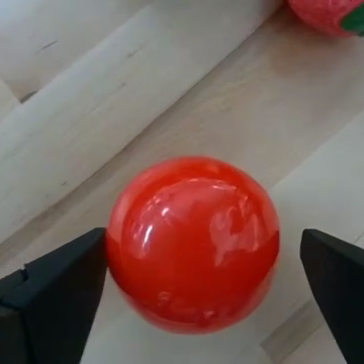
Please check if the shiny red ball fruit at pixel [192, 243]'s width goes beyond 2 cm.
Yes
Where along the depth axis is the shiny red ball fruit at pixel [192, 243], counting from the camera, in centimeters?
8.5 cm
